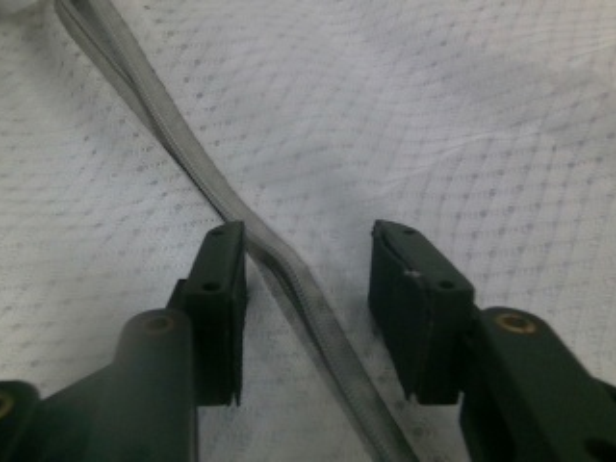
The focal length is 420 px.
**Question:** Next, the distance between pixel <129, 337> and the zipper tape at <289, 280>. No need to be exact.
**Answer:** 0.04 m

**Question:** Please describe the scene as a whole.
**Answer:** A pale fabric with a pattern of small dots fills the background. A long grey zipper strip runs diagonally across it from the upper left towards the bottom. Dark gripper jaws reach in from the lower edge, on either side of the strip.

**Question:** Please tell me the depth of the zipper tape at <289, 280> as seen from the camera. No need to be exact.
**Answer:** 0.10 m

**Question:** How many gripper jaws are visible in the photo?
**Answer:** Two jaws.

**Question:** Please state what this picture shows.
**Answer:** The picture shows a grey zipper strip lying across pale, mesh-like fabric, with the dark jaws of a gripper in the foreground.

